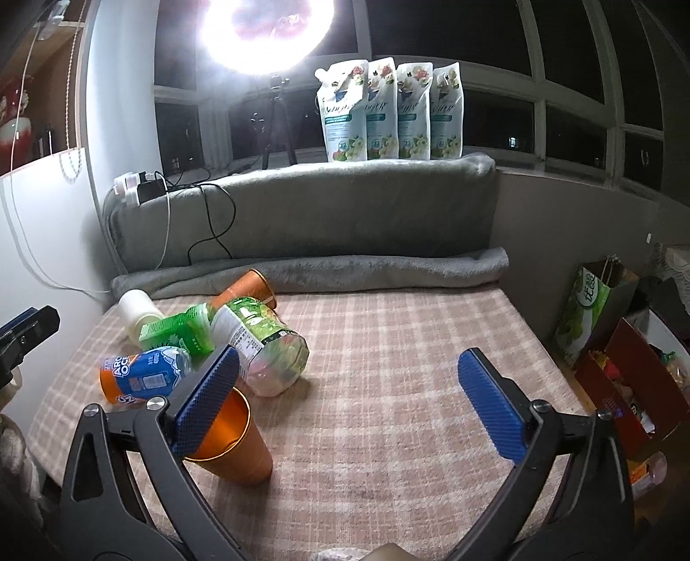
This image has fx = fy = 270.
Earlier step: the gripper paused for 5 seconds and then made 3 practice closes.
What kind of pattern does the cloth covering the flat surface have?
It has a checked pattern in pinkish-brown and pale tones.
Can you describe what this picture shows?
An open gripper with blue pads reaches over a cloth-covered surface with cups, a can and other containers on the left, and four pouches stand in front of dark windows at the back.
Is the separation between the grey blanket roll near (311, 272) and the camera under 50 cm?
yep
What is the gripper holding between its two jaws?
Nothing, the jaws are open
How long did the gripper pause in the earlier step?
5 seconds
